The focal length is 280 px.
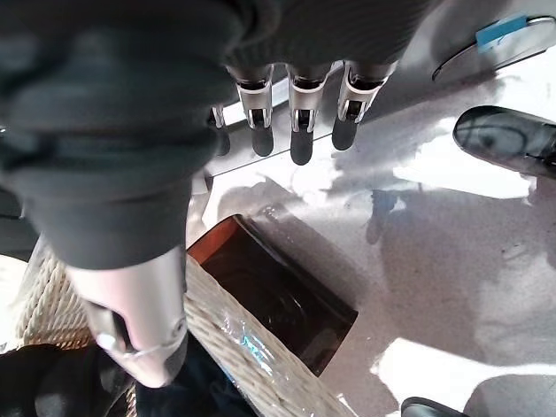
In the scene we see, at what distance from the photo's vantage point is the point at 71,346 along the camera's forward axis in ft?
0.88

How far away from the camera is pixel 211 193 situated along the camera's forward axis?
719 millimetres

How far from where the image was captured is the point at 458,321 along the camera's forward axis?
1.447 ft

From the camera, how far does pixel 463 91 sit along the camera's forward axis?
441mm

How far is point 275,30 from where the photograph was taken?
0.07 meters

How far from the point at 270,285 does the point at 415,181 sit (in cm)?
30.5

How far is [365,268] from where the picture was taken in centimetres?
51.1

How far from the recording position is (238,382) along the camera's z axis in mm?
137

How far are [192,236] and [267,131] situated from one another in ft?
2.09

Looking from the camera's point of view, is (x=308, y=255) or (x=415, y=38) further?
(x=308, y=255)

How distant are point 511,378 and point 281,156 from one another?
0.53m

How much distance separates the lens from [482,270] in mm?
429

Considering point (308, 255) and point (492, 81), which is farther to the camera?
point (308, 255)

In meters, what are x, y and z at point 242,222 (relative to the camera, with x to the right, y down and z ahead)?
(-0.076, 0.030, 0.580)

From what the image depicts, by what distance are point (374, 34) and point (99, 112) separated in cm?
6.4

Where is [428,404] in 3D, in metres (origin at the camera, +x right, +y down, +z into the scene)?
(0.249, 0.324, 0.459)

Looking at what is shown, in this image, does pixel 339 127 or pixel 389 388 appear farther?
pixel 389 388
